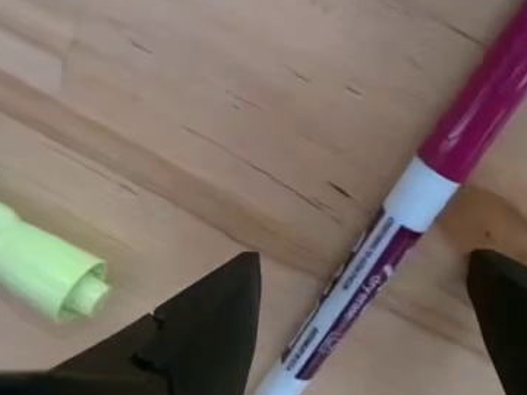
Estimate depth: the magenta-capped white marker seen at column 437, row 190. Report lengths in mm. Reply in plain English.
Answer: The magenta-capped white marker seen at column 437, row 190 is at a depth of 85 mm.
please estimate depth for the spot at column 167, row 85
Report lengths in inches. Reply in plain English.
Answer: Measured from the camera, the spot at column 167, row 85 is 4 in away.
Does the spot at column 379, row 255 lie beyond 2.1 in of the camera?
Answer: yes
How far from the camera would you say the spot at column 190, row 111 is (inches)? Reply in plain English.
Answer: The z-distance from the camera to the spot at column 190, row 111 is 4 in.
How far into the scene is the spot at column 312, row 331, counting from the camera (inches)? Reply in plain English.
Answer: The estimated depth of the spot at column 312, row 331 from the camera is 4 in.
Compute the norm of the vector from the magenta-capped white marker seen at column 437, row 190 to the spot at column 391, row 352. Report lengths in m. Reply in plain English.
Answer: Between the magenta-capped white marker seen at column 437, row 190 and the spot at column 391, row 352, the distance is 0.05 m.
